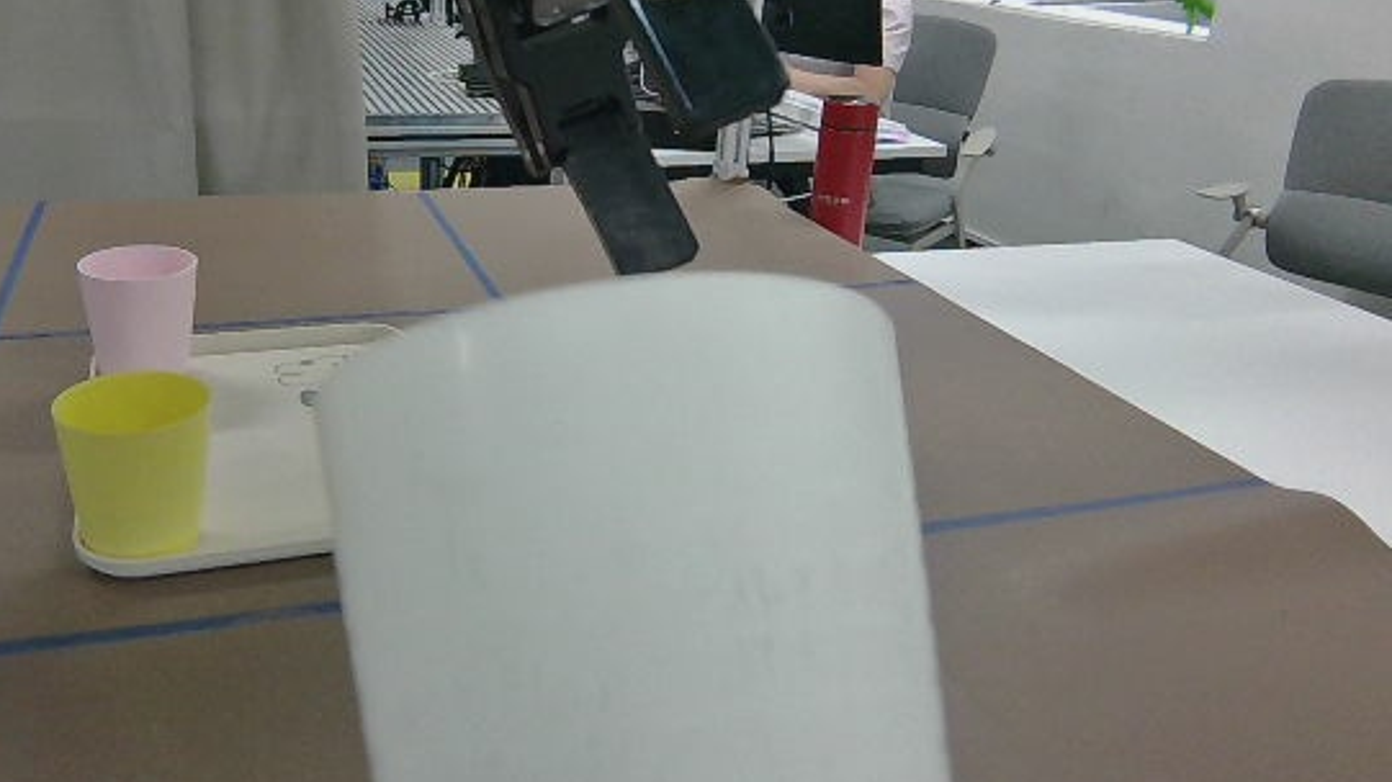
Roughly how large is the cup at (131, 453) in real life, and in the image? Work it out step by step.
Actual size ≈ 9.6 cm
Edges: (131, 374), (131, 556)
Size in the image = 556 - 374 = 182 px
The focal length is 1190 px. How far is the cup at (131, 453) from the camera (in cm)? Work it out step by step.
Distance from the camera = focal length * actual size / size in the image = 1190 * 9.6 / 182 = 62.8 cm
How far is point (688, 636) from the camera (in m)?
0.114
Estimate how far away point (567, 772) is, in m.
0.114
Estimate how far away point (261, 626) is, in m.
0.572
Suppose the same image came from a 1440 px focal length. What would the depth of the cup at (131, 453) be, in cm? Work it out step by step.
Distance from the camera = focal length * actual size / size in the image = 1440 * 9.6 / 182 = 76.0 cm
